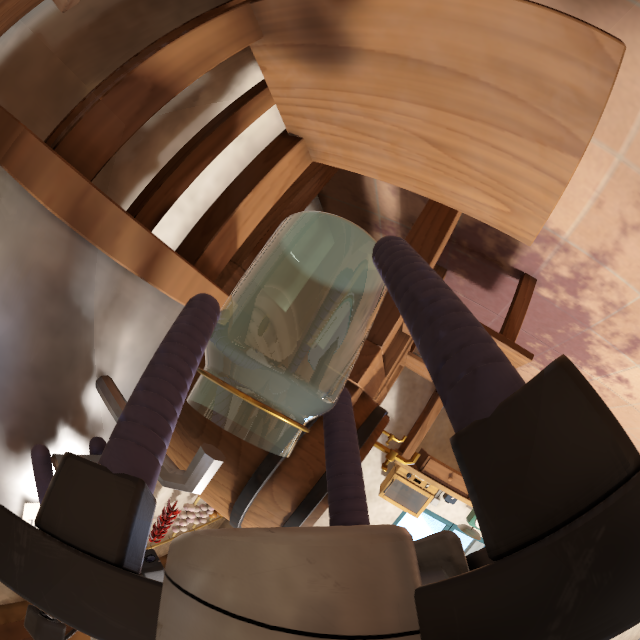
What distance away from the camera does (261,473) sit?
0.51 metres

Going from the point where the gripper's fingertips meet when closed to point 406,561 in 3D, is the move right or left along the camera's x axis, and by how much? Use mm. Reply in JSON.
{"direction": "right", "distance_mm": 18}

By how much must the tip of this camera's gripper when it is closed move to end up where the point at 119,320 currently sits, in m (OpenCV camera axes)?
(-0.154, 0.000, 0.050)

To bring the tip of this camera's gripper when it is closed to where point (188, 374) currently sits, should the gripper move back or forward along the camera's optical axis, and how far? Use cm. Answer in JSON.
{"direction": "back", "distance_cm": 5.2}

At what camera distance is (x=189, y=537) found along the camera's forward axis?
3.6 cm

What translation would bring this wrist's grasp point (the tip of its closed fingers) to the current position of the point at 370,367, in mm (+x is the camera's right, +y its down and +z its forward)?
(104, 92, 409)

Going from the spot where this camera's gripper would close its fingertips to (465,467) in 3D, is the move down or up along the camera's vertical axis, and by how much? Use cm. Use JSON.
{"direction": "down", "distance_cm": 2.3}

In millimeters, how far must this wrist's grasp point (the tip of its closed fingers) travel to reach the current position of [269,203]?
290

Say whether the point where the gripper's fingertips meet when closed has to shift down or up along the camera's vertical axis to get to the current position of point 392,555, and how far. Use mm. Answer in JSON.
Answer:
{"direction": "down", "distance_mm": 33}

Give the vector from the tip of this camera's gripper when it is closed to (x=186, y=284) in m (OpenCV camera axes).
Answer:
(-0.098, -0.028, 0.065)

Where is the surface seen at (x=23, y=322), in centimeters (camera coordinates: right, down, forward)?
(-21.3, 0.2, 12.8)

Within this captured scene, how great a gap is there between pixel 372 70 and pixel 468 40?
102mm

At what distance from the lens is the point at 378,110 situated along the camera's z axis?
0.24 m

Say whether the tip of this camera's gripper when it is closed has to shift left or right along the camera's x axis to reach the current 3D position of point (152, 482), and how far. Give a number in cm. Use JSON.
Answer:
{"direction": "left", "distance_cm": 3.7}

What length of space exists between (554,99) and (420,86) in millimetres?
120

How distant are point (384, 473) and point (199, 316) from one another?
2599 mm

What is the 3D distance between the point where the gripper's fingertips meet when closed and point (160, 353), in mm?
74

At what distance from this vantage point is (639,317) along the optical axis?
472 mm

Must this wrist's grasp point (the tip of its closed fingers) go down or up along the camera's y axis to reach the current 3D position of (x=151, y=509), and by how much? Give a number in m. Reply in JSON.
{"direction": "down", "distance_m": 0.049}

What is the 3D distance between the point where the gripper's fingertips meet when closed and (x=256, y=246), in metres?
0.62
